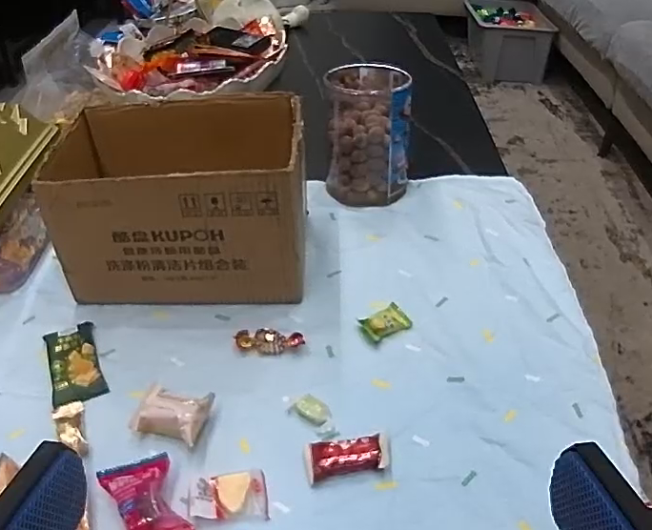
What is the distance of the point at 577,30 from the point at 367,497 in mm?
1511

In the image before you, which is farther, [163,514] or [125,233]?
[125,233]

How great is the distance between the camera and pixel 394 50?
3.455ft

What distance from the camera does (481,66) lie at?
1839 millimetres

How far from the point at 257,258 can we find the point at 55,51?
517mm

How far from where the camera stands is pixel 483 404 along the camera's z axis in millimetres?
457

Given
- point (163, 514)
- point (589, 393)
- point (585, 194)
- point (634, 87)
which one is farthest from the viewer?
point (585, 194)

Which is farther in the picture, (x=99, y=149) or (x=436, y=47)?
(x=436, y=47)

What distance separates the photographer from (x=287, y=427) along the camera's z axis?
1.477 ft

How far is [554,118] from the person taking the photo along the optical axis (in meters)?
1.67

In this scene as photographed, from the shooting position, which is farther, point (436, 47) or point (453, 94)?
point (436, 47)

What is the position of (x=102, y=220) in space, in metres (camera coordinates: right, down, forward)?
(-0.194, -0.039, 0.485)

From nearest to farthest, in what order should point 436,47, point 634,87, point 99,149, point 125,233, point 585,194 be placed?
point 125,233
point 99,149
point 436,47
point 634,87
point 585,194

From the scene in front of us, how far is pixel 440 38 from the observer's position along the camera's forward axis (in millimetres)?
1101

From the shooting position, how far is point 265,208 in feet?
1.56

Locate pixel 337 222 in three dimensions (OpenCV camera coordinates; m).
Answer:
(0.013, -0.046, 0.646)

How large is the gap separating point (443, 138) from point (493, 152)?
0.07m

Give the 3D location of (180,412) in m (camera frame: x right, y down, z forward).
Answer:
(-0.111, 0.112, 0.431)

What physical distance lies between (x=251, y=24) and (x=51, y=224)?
0.50 m

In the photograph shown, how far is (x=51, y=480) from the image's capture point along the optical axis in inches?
3.67

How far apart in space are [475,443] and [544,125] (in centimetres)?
142.0

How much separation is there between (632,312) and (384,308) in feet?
2.51

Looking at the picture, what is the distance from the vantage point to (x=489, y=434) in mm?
436
